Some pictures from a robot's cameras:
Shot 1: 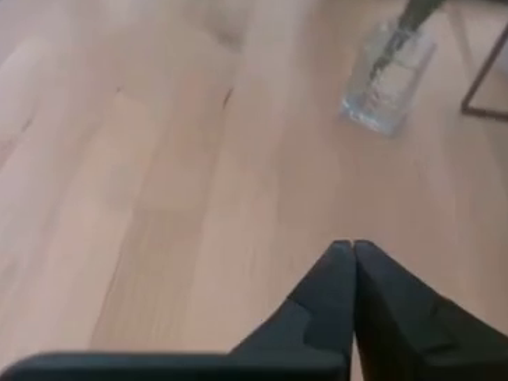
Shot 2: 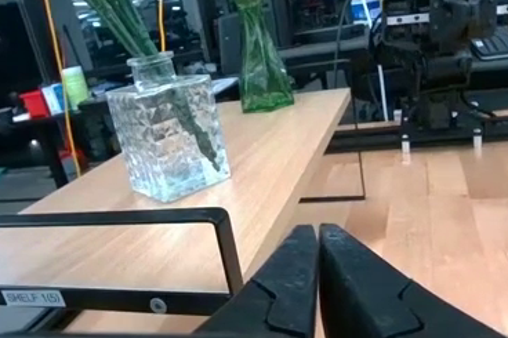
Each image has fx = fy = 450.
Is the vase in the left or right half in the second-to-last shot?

Right.

